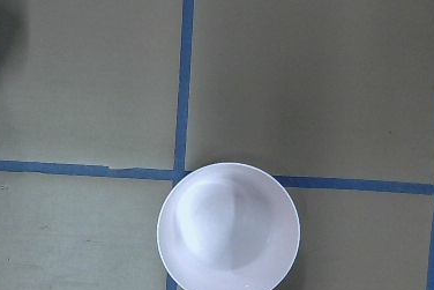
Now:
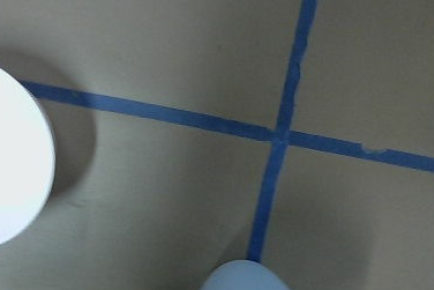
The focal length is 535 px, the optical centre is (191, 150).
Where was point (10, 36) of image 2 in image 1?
[238, 143]
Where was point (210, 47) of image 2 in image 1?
[383, 132]
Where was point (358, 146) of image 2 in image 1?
out of view
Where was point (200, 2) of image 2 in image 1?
[371, 102]
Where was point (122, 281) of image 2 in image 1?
out of view
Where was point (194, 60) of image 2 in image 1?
[372, 143]
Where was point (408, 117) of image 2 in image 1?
out of view
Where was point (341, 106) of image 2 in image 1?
out of view
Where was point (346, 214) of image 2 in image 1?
out of view
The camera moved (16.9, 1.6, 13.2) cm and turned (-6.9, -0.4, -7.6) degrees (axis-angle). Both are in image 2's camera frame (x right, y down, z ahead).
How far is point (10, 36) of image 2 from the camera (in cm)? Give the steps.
In image 1: (238, 143)
Lens distortion: small
With the camera's turn undone = (238, 143) rotated by (6.9, 0.4, 7.6) degrees = (247, 85)
Disparity in x = 247 - 10 = 237 px
Pixels from centre = 247 - 191 = 56 px
Depth = (focal length * move right - pixels from centre * move ahead) / disparity = (535 * 16.9 - 56 * 13.2) / 237 = (9041.5 - 739.2) / 237 = 8302.3 / 237 = 35.0 cm
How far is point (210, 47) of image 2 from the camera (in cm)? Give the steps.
In image 1: (383, 132)
Lens distortion: small
With the camera's turn undone = (383, 132) rotated by (6.9, 0.4, 7.6) degrees = (394, 93)
Disparity in x = 394 - 210 = 184 px
Pixels from centre = 394 - 191 = 203 px
Depth = (focal length * move right - pixels from centre * move ahead) / disparity = (535 * 16.9 - 203 * 13.2) / 184 = (9041.5 - 2679.6) / 184 = 6361.9 / 184 = 34.6 cm
